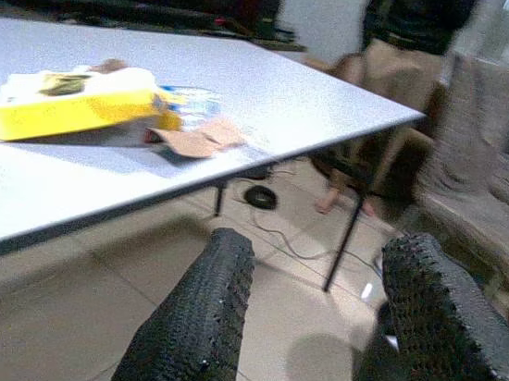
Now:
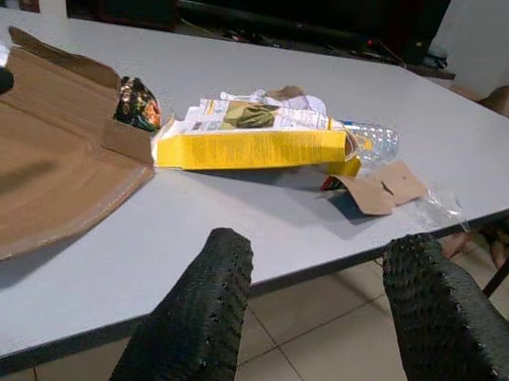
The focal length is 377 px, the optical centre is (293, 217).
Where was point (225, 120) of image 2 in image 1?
[38, 92]
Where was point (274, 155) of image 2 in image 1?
[90, 117]
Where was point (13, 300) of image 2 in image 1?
out of view
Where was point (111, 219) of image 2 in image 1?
out of view
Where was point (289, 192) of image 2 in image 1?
[116, 150]
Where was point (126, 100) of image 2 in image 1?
out of view
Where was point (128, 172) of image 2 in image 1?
out of view
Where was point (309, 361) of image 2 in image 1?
hidden
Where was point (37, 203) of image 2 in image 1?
out of view
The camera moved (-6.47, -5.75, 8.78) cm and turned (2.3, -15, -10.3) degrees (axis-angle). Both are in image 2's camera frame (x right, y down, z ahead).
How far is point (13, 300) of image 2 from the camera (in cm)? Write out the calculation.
In image 1: out of view, so can't triangulate
Depth ≈ 20.2 cm
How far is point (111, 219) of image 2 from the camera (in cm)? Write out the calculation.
In image 1: out of view, so can't triangulate
Depth ≈ 27.1 cm
